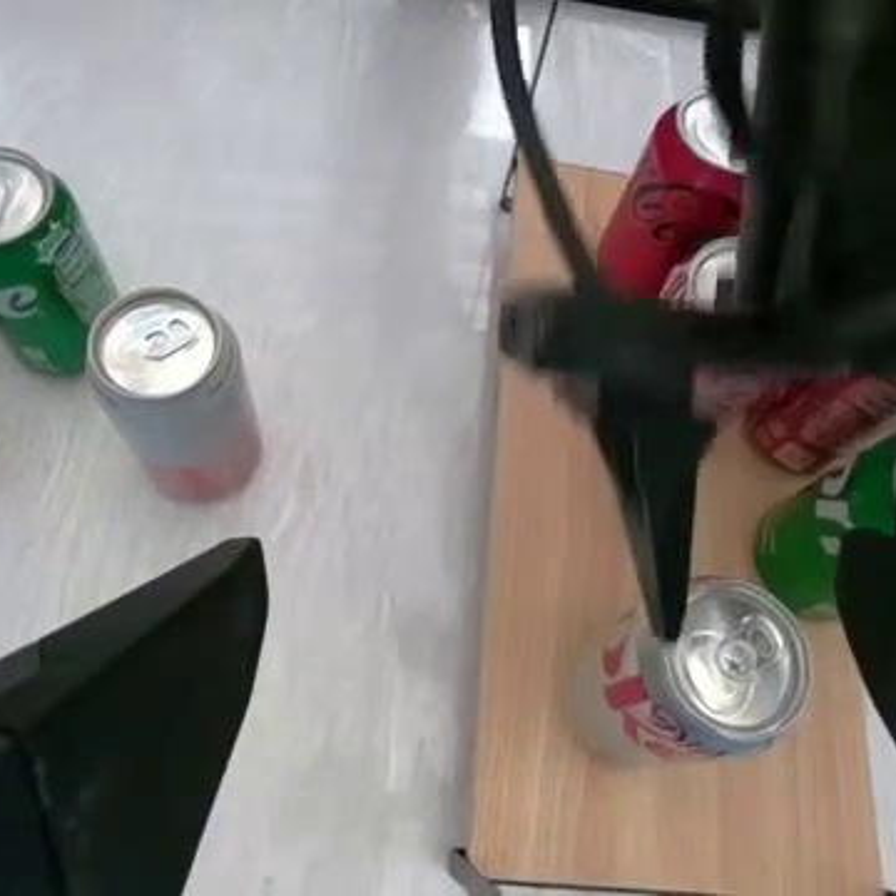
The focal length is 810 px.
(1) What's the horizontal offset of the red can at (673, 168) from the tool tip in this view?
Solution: right 82mm
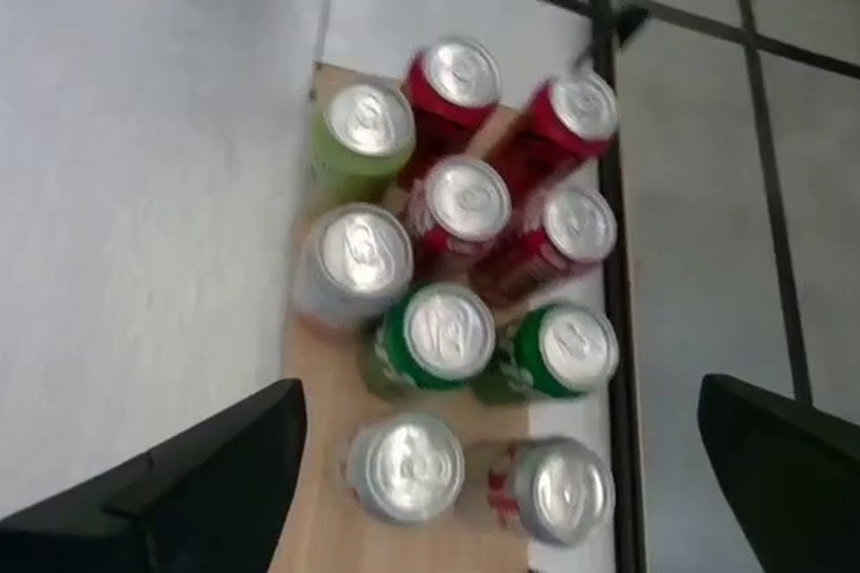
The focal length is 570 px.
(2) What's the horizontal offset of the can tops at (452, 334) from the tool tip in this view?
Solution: left 10mm
